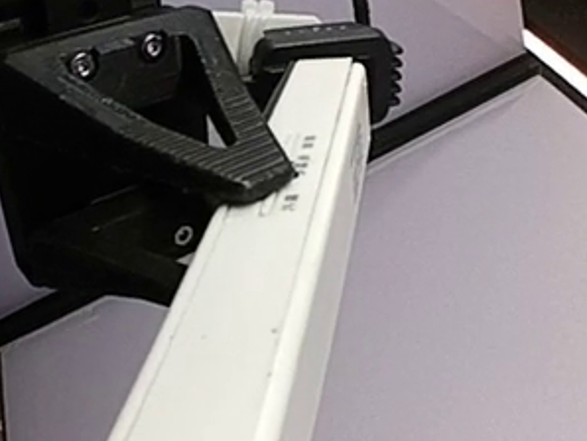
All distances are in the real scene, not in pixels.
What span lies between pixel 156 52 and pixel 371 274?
0.719 metres

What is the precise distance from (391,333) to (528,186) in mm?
281

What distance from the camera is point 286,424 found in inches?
3.75

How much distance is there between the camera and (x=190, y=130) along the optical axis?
18.4cm

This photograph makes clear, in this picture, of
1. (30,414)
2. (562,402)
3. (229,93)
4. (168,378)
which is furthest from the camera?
(30,414)

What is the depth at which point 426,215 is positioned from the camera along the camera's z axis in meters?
0.902

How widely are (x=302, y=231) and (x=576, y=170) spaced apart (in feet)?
2.752

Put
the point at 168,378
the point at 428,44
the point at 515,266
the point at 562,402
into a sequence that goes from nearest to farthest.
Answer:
the point at 168,378, the point at 562,402, the point at 515,266, the point at 428,44

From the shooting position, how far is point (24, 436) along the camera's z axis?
2.762ft

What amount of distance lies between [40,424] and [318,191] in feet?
2.748

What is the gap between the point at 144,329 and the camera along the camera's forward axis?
920mm

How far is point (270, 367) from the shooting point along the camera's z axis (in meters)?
0.101

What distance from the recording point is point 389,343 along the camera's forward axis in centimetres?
79.5

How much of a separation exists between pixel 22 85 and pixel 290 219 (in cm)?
7.6

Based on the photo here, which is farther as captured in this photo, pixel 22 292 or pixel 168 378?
pixel 22 292

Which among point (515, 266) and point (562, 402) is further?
point (515, 266)

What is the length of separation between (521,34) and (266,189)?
37.82 inches

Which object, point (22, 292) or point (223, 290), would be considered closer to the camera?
point (223, 290)

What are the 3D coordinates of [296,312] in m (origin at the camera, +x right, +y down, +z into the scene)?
(0.001, 0.015, 0.111)

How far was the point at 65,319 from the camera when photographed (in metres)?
0.973

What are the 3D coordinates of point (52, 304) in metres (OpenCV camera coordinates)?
(-0.364, 0.129, 0.973)

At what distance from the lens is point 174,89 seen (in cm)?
17.9

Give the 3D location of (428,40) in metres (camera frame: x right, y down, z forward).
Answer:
(0.196, -0.255, 0.931)
